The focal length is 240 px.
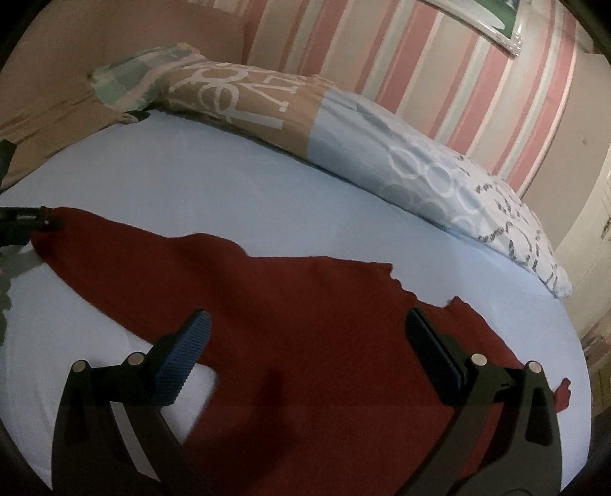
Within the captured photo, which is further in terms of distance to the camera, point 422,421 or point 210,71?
point 210,71

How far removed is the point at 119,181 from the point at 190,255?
0.776ft

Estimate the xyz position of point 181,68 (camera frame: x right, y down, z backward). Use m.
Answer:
(-0.433, -0.615, -0.566)

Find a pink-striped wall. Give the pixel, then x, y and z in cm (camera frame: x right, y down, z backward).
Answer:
(420, 57), at (68.1, -110.5, -94.0)

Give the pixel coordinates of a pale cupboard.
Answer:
[588,229]

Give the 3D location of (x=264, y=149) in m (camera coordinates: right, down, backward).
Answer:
(-0.102, -0.233, -0.544)

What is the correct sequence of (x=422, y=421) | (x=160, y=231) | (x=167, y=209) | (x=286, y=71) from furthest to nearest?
(x=286, y=71)
(x=167, y=209)
(x=160, y=231)
(x=422, y=421)

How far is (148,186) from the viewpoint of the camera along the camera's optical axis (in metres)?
0.32

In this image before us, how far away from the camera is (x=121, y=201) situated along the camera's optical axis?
273 mm

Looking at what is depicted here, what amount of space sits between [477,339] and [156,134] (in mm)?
797

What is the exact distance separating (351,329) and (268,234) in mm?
168

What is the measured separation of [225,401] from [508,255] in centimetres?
74.7

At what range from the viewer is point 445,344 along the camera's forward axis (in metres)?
0.07

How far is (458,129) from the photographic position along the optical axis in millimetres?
1116

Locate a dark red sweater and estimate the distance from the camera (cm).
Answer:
(306, 305), 24.6 cm

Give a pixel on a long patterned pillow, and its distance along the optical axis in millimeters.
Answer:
[344, 134], 503 millimeters

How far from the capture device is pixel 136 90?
53.6 centimetres

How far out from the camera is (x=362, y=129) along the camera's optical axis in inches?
20.04

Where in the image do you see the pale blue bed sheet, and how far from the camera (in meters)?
[191, 183], 0.357 meters

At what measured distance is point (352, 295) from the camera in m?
0.27

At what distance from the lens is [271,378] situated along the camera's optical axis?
0.17 metres

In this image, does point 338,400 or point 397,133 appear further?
point 397,133
